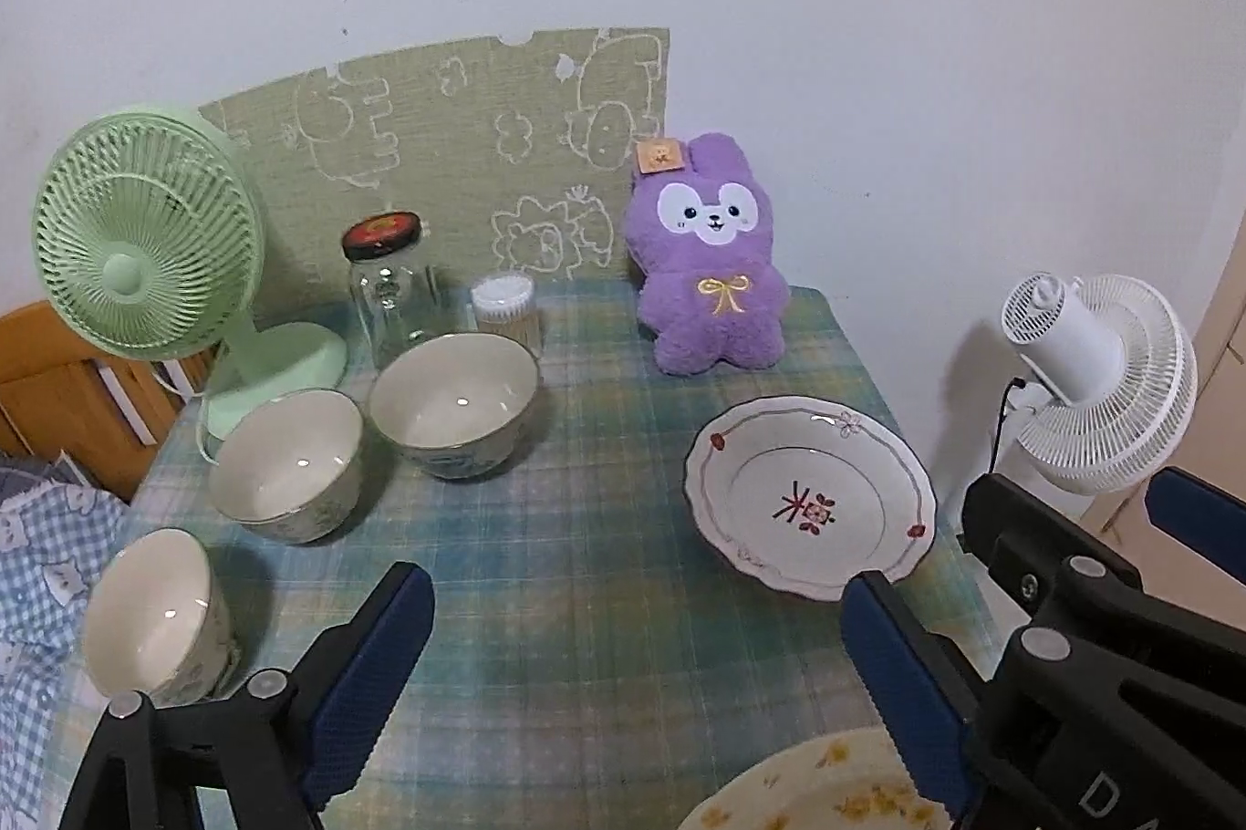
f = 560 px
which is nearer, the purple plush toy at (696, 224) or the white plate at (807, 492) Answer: The white plate is the nearer one.
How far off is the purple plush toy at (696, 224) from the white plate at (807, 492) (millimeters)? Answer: Best guess: 238 millimeters.
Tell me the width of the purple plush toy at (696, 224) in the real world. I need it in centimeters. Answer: About 11.8 centimeters, judging by the image.
